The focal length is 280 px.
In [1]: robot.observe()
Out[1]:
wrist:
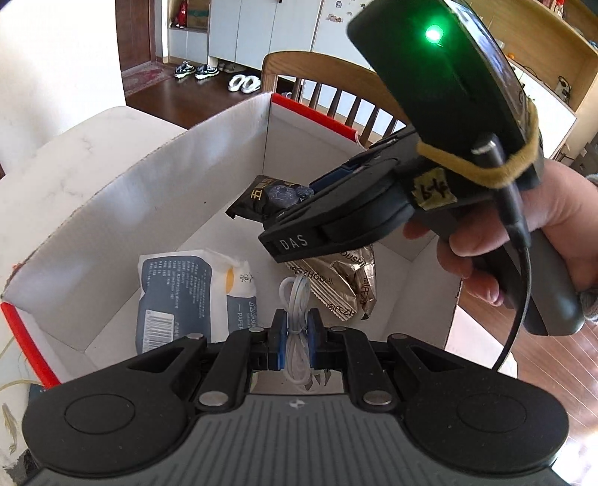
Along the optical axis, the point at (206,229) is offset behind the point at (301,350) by 0.132 m.
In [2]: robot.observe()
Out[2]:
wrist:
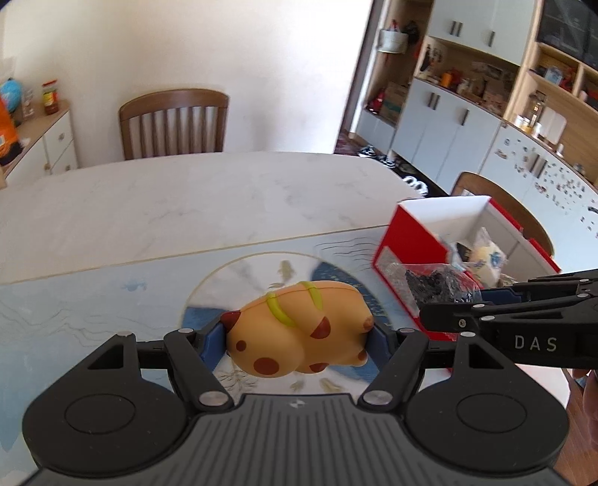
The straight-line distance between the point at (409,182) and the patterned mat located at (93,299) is 2.546 m.
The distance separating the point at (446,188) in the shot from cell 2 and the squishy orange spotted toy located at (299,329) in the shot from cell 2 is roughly 2.399 m.
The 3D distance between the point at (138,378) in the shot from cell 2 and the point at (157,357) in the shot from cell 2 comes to 0.025 m.
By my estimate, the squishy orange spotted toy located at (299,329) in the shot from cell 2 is 0.122 m from the camera.
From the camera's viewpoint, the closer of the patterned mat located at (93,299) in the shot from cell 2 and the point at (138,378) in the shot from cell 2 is the point at (138,378) in the shot from cell 2.
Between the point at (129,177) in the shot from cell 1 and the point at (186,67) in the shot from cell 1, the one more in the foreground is the point at (129,177) in the shot from cell 1.
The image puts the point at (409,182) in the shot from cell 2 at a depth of 2.365 m.
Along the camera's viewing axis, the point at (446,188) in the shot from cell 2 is 2.086 m out.
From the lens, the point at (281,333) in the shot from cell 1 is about 0.112 m away.
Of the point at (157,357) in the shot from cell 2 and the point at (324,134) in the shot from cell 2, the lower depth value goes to the point at (157,357) in the shot from cell 2.
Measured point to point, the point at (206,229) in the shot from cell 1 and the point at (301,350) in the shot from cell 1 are 0.176 m apart.
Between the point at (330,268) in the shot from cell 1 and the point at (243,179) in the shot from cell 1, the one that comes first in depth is the point at (330,268) in the shot from cell 1.
